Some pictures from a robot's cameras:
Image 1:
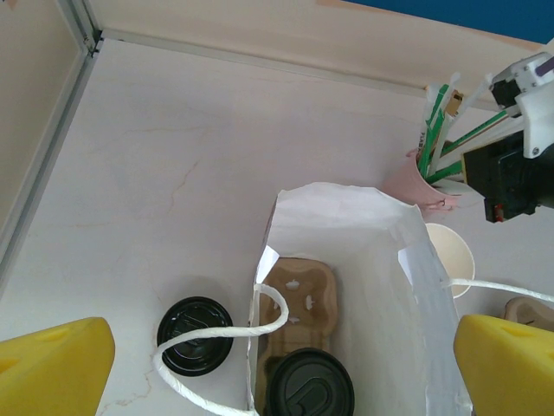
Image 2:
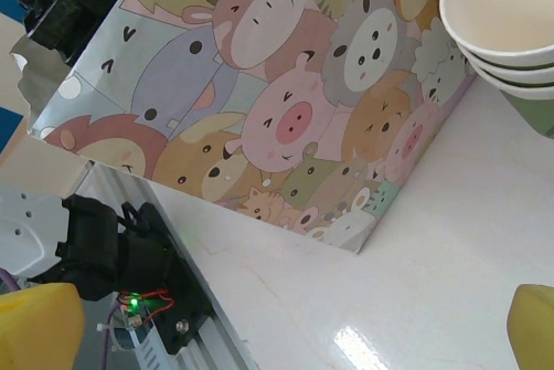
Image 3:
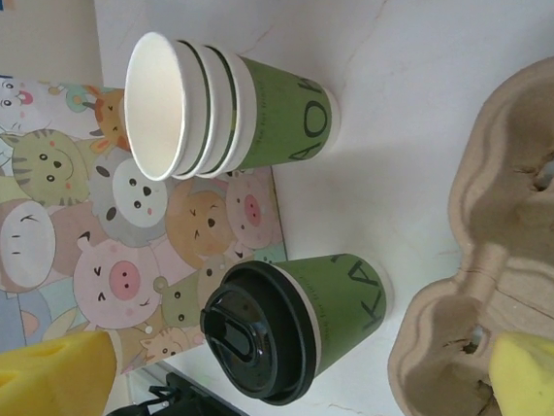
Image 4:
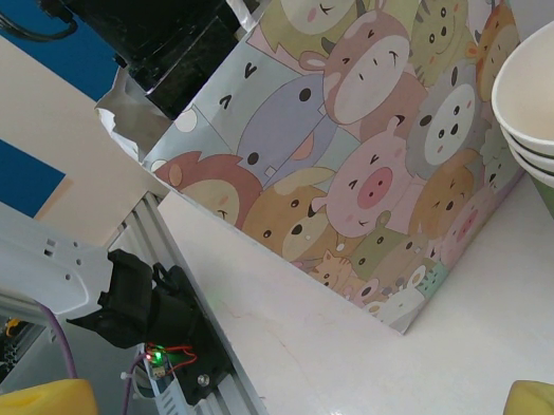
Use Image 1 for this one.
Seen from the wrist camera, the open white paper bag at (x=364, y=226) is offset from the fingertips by seventy-four millimetres to the right.
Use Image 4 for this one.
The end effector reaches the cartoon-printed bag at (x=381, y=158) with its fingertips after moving forty-five millimetres to the right, sixteen millimetres up and one hundred fifty-nine millimetres forward.
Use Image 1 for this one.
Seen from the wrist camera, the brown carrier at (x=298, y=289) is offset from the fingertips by twenty-seven millimetres to the right.
